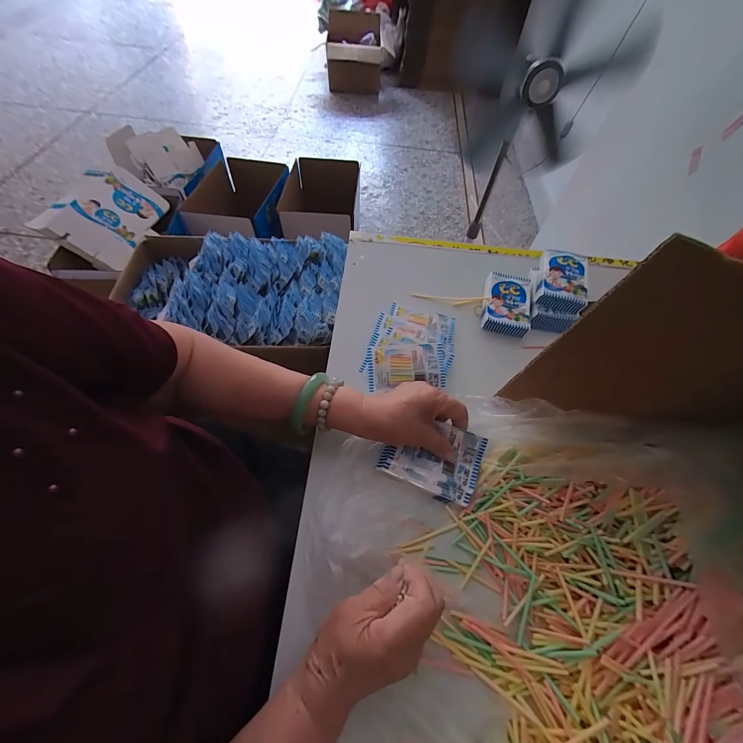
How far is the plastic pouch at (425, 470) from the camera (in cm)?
37.6
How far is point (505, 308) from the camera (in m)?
0.502
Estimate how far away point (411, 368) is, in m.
0.433
